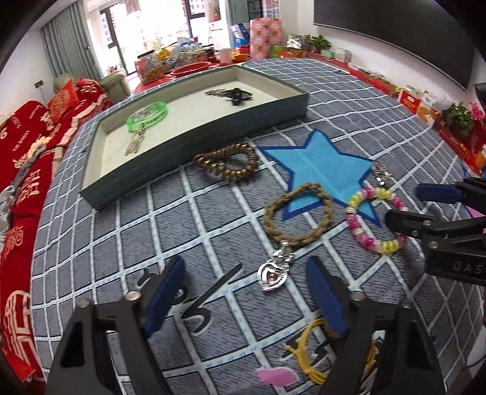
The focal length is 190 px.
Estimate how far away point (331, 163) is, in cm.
17.2
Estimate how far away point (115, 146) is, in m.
0.228
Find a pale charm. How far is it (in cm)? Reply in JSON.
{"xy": [135, 143], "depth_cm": 21.4}
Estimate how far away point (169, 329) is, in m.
0.100
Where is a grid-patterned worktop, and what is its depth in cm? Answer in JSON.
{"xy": [213, 219], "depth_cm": 14.6}
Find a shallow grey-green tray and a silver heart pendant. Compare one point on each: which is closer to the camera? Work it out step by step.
Shallow grey-green tray: at (194, 134), depth ≈ 16.5 cm
Silver heart pendant: at (273, 272), depth ≈ 11.8 cm
Depths: 11.8 < 16.5
Closer to the camera: silver heart pendant
